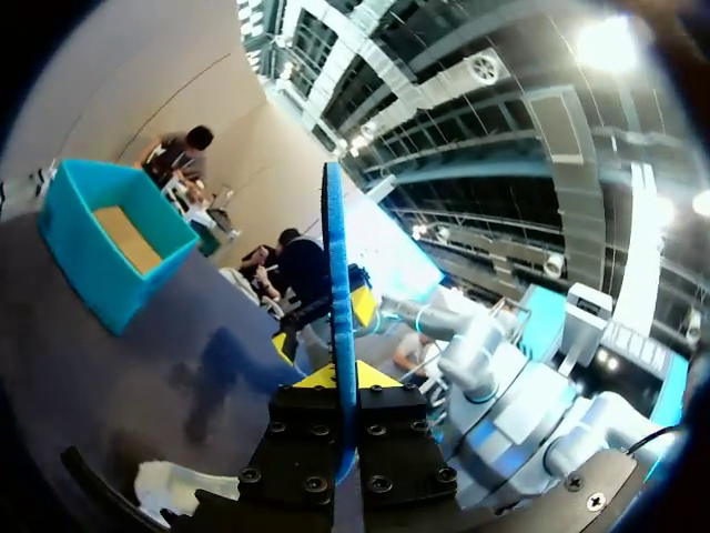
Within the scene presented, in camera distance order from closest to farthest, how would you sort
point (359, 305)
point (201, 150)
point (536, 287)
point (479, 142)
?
point (359, 305)
point (201, 150)
point (536, 287)
point (479, 142)

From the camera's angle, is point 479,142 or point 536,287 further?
point 479,142

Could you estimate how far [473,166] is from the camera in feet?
12.995

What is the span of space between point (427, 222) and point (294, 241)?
6.861m

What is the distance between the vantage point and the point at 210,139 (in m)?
1.325

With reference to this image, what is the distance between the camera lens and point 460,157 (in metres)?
4.323

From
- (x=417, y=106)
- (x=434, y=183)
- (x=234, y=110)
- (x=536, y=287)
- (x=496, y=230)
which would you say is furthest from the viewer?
(x=434, y=183)

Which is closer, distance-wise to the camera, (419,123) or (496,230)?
(419,123)

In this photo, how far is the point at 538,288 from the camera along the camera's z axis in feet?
6.182

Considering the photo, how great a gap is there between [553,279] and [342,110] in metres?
6.590

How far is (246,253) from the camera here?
214.2cm

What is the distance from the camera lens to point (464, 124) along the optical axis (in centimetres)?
351.7

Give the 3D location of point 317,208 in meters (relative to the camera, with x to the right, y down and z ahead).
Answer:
(-0.349, -0.643, 2.280)

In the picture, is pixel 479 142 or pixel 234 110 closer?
pixel 234 110

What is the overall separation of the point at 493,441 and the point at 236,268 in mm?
2338

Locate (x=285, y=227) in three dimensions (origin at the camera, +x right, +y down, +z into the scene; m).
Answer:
(-0.660, -0.446, 2.223)

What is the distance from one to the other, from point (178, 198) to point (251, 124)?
4.054 feet

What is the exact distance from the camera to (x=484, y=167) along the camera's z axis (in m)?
3.711

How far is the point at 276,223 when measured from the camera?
2.193 m

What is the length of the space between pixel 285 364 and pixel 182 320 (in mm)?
416

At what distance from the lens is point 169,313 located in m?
0.421

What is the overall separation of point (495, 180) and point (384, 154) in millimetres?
3048

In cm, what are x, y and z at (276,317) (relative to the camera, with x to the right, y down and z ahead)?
(-51.6, 30.4, 152.5)
